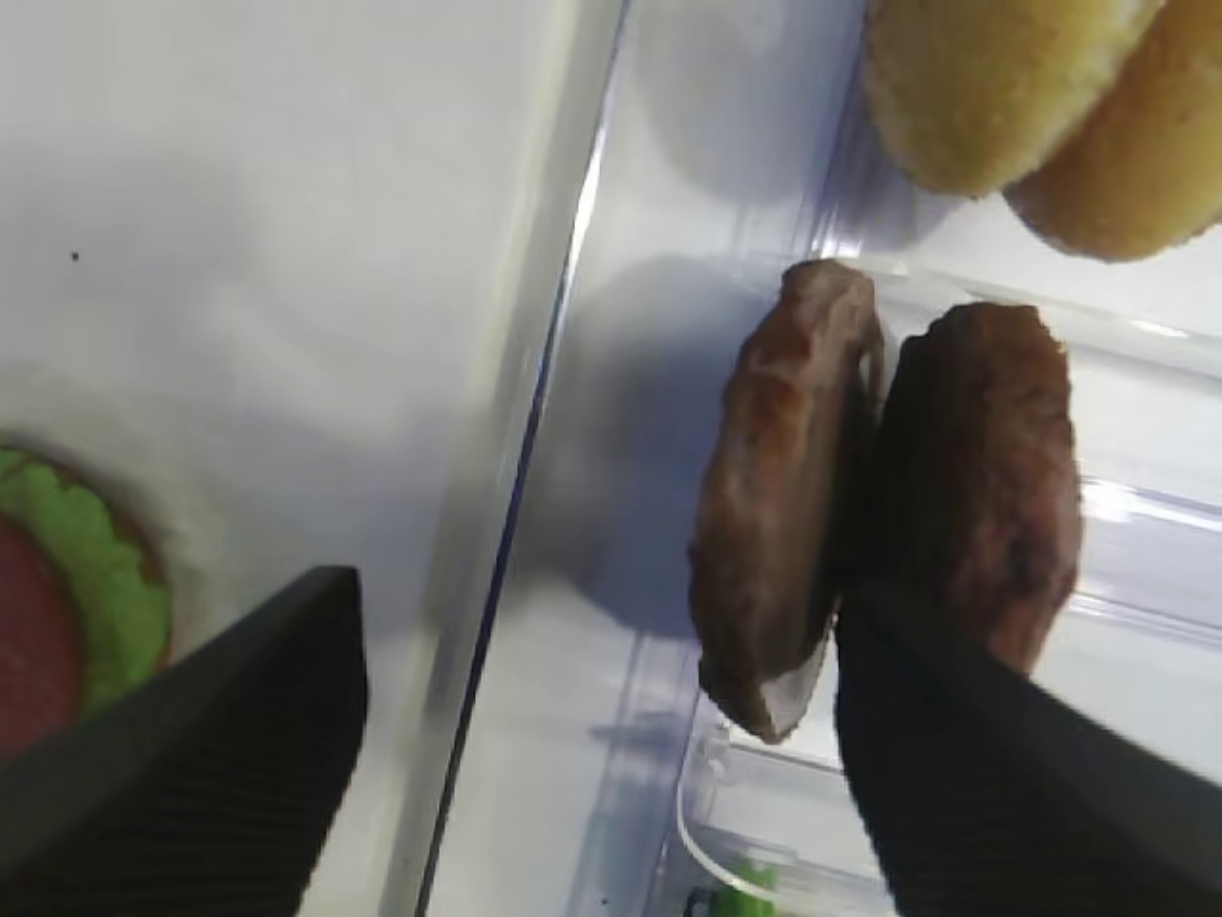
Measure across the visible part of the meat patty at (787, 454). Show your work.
Real size: about 8.2 cm
Opposite edges: (733, 718), (827, 262)
Apparent size = sqrt((827 - 733)^2 + (718 - 262)^2) = 466 px
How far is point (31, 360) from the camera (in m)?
0.242
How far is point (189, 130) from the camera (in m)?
0.232
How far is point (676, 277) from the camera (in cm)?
23.0
